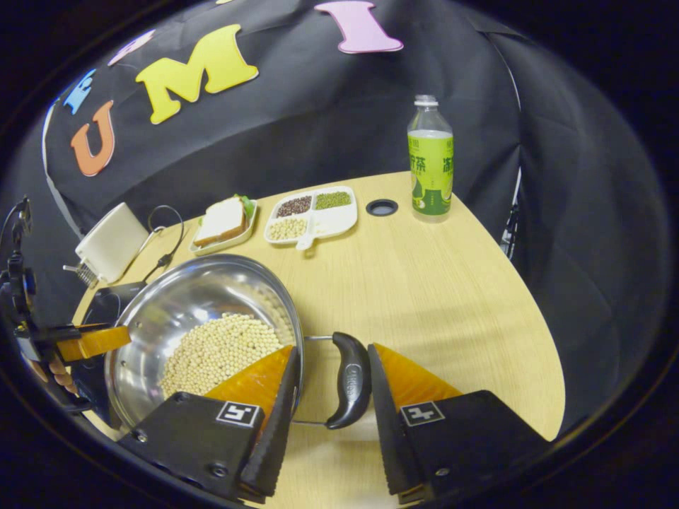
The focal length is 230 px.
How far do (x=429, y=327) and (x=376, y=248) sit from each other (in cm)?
14.5

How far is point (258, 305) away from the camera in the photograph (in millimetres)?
224

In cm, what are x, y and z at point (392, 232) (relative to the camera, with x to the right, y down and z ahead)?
(7.9, -3.8, 33.1)

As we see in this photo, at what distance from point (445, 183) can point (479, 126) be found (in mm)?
441

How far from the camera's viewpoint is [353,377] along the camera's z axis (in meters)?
0.109

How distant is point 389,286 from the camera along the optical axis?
25.9cm

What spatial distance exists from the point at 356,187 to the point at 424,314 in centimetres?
34.2

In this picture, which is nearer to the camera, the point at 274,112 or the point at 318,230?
the point at 318,230

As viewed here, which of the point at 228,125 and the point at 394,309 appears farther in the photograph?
the point at 228,125

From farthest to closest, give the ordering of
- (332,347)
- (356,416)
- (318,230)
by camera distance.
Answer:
(318,230) > (332,347) > (356,416)

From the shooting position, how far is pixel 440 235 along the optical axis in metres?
0.305

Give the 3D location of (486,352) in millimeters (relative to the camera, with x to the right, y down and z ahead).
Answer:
(145, 106, 168)

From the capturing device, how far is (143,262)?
436 millimetres

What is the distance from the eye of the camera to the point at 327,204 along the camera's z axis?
40.8 cm

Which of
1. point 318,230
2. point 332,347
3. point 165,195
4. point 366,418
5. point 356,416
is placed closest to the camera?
point 356,416

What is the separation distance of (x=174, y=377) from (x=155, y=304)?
10.8 centimetres

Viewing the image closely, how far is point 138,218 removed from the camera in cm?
57.3

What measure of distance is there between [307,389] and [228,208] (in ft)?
1.377

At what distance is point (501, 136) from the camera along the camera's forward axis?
465mm

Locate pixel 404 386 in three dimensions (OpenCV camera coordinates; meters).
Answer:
(0.031, 0.070, 0.087)

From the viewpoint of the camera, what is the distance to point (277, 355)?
123 mm

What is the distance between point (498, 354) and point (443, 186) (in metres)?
0.243

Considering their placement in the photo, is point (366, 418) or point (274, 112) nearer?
point (366, 418)
